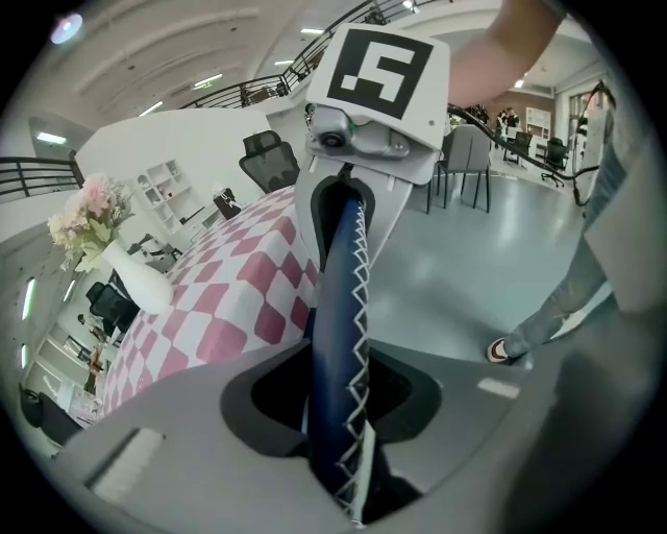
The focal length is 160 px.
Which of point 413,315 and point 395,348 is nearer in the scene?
point 395,348

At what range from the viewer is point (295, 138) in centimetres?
410.6

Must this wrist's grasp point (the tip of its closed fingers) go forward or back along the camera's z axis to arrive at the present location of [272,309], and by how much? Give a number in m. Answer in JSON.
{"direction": "forward", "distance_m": 0.184}

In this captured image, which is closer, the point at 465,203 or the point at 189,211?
the point at 465,203

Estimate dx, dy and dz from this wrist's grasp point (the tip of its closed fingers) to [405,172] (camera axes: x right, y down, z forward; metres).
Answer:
(0.049, -0.120, -0.011)

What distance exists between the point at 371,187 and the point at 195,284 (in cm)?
40.7

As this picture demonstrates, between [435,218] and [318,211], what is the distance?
1.601 m

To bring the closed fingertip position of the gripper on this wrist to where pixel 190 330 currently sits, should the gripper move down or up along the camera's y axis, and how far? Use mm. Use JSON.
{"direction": "down", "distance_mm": 56}

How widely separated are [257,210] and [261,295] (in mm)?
390

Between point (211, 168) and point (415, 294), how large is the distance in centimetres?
384.9

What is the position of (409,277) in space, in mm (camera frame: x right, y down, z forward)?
(540, 95, 981)

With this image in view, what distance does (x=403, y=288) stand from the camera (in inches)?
37.07

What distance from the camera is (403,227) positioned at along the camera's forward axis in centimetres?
134.2

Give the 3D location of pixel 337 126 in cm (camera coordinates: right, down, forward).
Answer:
(0.6, -8.6, 8.0)

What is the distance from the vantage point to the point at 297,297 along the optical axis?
15.24 inches

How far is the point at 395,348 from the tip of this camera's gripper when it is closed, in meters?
0.042

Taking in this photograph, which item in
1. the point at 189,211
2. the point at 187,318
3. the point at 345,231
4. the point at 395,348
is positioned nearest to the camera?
the point at 395,348

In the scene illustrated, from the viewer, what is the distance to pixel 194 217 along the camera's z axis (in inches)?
88.39

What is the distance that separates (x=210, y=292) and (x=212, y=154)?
366.8 cm

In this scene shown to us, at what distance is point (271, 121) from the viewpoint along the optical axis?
11.557 ft

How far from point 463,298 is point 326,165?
3.456 feet

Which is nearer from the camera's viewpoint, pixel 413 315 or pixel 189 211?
pixel 413 315

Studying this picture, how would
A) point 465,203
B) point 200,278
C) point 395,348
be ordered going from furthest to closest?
point 465,203 → point 200,278 → point 395,348

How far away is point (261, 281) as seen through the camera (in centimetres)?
27.4

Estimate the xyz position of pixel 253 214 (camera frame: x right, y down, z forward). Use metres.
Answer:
(-0.265, -0.176, 0.515)

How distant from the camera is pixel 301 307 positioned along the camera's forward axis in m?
0.404

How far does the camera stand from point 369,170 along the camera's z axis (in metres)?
0.111
